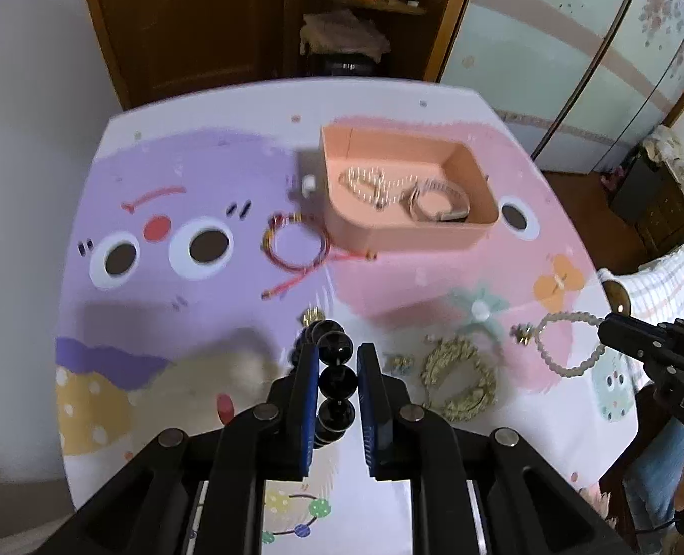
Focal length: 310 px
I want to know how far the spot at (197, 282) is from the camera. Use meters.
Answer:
Depth: 0.259 m.
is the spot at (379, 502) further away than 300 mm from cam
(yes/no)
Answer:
No
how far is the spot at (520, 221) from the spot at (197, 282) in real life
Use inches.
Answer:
I'd say 14.9 in.
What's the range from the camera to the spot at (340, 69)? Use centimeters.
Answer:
Approximately 94.8 cm.
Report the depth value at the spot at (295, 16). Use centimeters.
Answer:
The spot at (295, 16) sits about 99.6 cm away.
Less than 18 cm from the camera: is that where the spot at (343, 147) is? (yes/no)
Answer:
No
